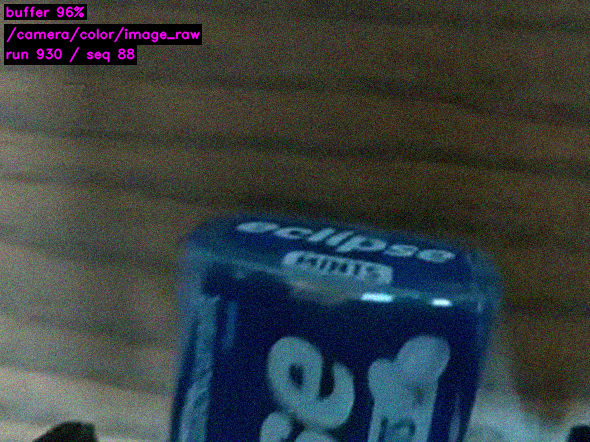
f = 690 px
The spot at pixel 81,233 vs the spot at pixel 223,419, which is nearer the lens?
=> The spot at pixel 223,419.
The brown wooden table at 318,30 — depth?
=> About 9.6 cm.
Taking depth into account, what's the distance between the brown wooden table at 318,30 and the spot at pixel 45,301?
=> About 6.2 cm.
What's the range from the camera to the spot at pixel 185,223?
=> About 10.7 cm.
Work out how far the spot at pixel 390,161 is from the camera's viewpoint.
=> About 9.9 cm.
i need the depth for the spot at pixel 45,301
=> About 11.5 cm.
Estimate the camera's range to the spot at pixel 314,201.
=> About 10.2 cm.
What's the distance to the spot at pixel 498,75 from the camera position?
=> About 9.3 cm.
